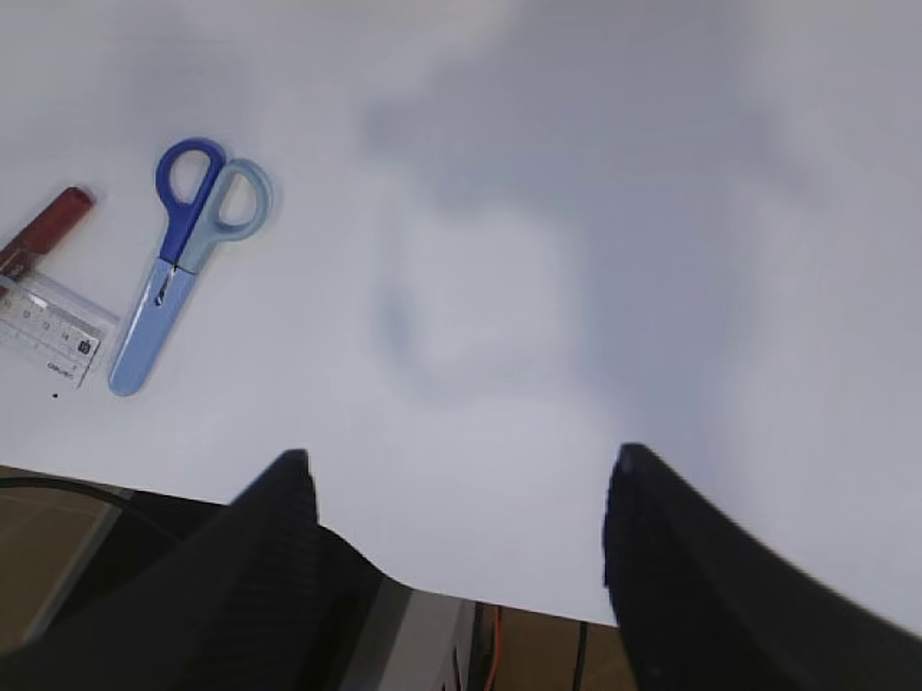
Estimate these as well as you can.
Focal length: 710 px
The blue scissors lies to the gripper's left.
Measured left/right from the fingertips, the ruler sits 0.185 metres left.
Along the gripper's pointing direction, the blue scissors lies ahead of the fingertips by 0.204 metres.
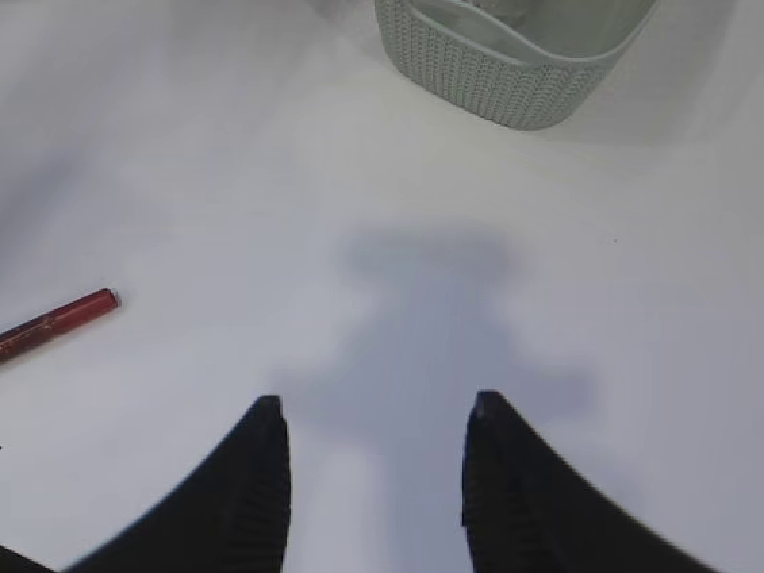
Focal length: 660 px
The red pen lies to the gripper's left.
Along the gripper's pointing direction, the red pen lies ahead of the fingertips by 0.214 metres.
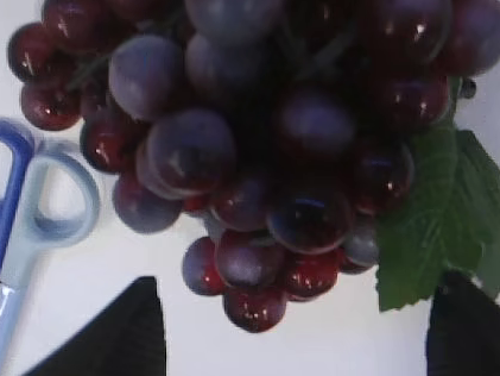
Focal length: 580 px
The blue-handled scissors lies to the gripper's left.
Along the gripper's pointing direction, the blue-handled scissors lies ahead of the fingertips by 0.078 metres.
